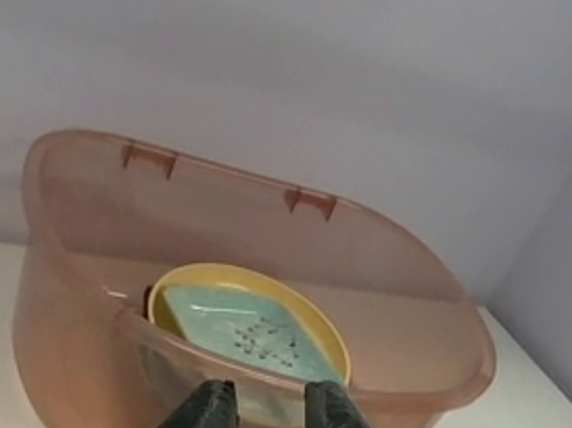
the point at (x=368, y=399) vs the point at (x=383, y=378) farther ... The point at (x=383, y=378)
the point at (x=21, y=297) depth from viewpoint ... 61.4 cm
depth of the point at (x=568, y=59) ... 99.1 cm
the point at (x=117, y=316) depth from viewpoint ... 51.4 cm
